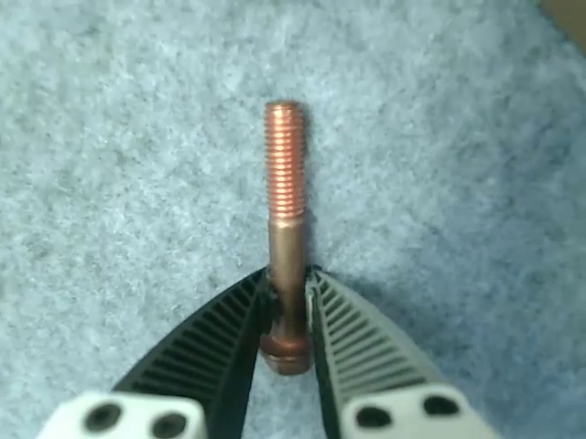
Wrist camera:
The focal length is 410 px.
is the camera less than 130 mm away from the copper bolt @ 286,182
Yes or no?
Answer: yes
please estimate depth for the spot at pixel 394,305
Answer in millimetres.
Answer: It's about 118 mm away.
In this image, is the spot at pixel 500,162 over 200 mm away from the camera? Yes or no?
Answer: no
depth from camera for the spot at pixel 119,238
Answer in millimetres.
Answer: Looks like 116 mm.
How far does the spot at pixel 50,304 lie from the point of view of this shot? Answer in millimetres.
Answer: Its depth is about 127 mm.
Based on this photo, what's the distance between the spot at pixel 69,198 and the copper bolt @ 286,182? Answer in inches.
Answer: Best guess: 2.4 in.
